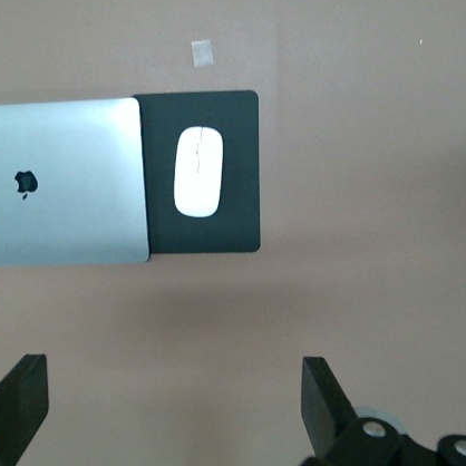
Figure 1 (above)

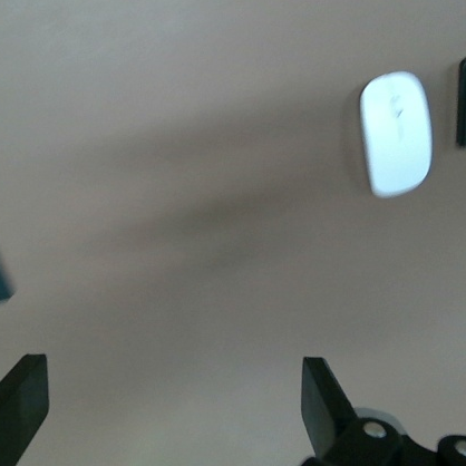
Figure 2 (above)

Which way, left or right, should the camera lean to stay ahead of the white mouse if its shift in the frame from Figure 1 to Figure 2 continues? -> Right.
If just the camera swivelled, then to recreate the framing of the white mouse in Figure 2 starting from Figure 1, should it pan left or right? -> Left.
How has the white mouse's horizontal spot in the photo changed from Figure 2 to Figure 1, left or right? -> Left.
